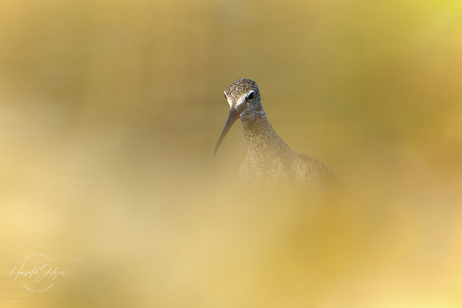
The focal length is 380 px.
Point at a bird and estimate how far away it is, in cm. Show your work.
Position in the image: (267, 143)
Opposite edges: (224, 91), (305, 187)
Apparent size = sqrt((305 - 224)^2 + (187 - 91)^2) = 126 px
Real size: about 11.5 cm
Distance from the camera = focal length * real size / apparent size = 380 * 11.5 / 126 = 34.7 cm
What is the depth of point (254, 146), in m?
0.347
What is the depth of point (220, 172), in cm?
41.8
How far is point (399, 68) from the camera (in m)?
0.376
